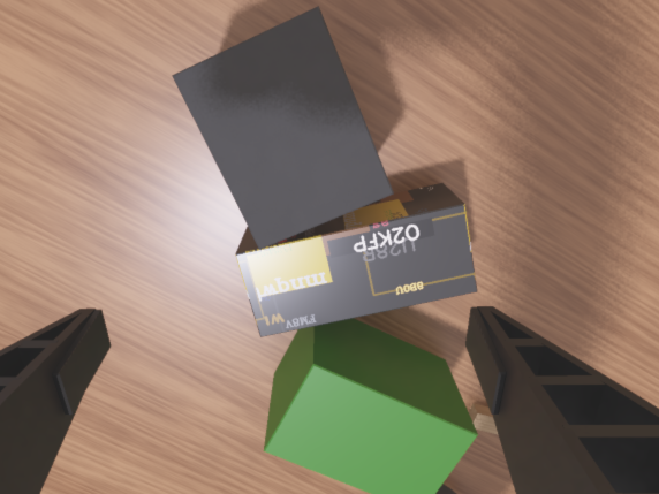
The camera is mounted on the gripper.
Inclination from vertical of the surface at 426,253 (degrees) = 90
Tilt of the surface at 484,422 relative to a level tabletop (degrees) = 2
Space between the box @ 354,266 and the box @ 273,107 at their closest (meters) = 0.013
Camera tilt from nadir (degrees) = 20
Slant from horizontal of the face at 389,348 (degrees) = 90
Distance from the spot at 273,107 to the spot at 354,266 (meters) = 0.112
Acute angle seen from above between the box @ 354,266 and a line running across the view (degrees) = 13
